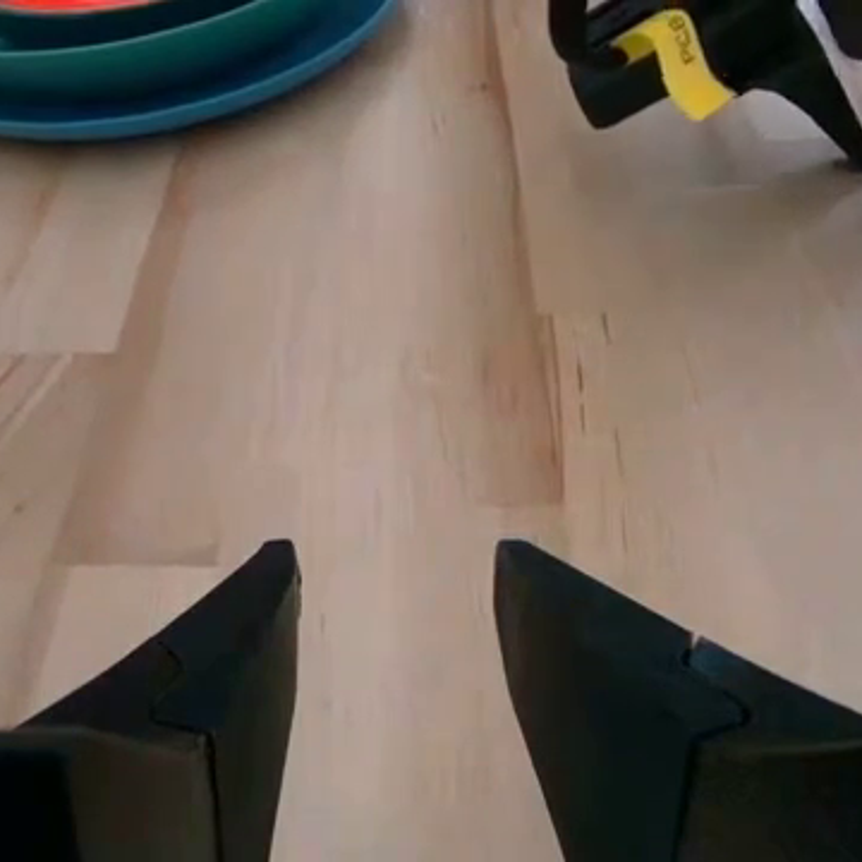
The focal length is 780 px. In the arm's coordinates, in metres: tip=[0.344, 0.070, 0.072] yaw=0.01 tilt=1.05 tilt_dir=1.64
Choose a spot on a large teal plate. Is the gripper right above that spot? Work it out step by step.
Large teal plate: pixel (135, 68)
Spot straight below the gripper: (415, 754)
Gap right in the image ≈ -0.096 m
Gap up in the image ≈ 0.253 m
Image right, in the arm's axes = (cos(yaw), sin(yaw)) = (cos(0.01), sin(0.01)) = (1.000, 0.010)
Image up, in the arm's axes = (-sin(yaw), cos(yaw)) = (-0.010, 1.000)
Move = gap right * image right + gap up * image up = -0.096 * (1.000, 0.010) + 0.253 * (-0.010, 1.000) = (-0.099, 0.252) m
New position = tip + move = (0.344, 0.070) + (-0.099, 0.252) = (0.245, 0.322) m
Length of the move = sqrt((-0.099)^2 + 0.252^2) = 0.271 m
Lined up (within 0.02 m)? 0.271 >= 0.02, so no
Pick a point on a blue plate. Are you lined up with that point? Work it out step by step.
Blue plate: pixel (34, 120)
Spot straight below the gripper: (415, 754)
Gap right in the image ≈ -0.142 m
Gap up in the image ≈ 0.243 m
Image right, in the arm's axes = (cos(yaw), sin(yaw)) = (cos(0.01), sin(0.01)) = (1.000, 0.010)
Image up, in the arm's axes = (-sin(yaw), cos(yaw)) = (-0.010, 1.000)
Move = gap right * image right + gap up * image up = -0.142 * (1.000, 0.010) + 0.243 * (-0.010, 1.000) = (-0.144, 0.242) m
New position = tip + move = (0.344, 0.070) + (-0.144, 0.242) = (0.200, 0.312) m
Length of the move = sqrt((-0.144)^2 + 0.242^2) = 0.282 m
Lined up (within 0.02 m)? 0.282 >= 0.02, so no
